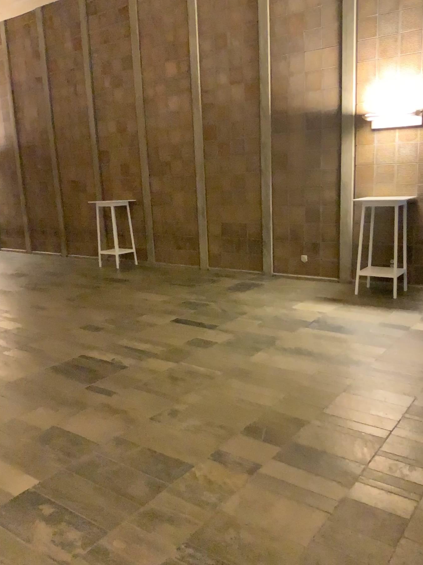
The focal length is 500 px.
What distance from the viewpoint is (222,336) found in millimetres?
4773

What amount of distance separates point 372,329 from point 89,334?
9.06ft

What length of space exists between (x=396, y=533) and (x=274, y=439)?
2.94 feet

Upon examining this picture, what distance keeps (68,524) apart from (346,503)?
4.21 feet

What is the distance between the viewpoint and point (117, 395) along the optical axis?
141 inches

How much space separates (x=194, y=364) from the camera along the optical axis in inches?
162

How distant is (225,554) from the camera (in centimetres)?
203

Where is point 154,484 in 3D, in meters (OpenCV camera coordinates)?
(-0.29, 1.02, 2.53)

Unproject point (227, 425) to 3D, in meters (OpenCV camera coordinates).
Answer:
(0.10, 0.89, 3.08)

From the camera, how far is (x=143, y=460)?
108 inches

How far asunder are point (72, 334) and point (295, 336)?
2159 millimetres

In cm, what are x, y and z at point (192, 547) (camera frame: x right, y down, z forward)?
(-8, 110, 207)

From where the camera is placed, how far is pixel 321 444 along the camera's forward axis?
283 cm

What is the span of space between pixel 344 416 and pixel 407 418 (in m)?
0.38

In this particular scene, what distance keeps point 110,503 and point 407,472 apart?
1.49 meters

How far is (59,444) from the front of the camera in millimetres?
2939

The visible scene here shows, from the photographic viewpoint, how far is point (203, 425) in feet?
10.1

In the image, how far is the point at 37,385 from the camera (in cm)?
380
